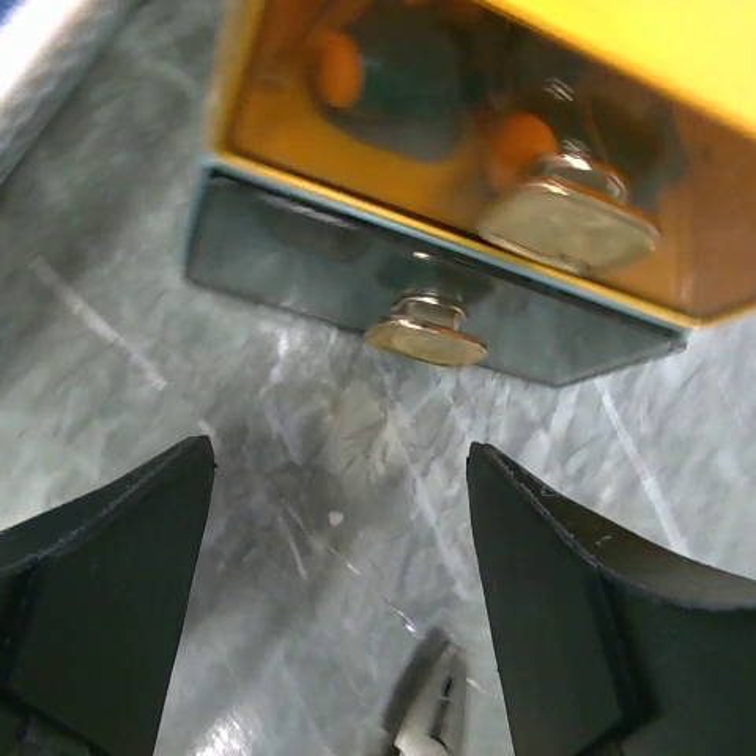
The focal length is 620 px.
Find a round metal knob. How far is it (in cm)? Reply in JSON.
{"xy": [419, 331], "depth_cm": 19.3}
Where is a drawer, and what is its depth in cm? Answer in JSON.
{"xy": [268, 248], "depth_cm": 18.5}
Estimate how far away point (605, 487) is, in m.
0.269
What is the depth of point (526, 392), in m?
0.264
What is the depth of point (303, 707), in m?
0.203
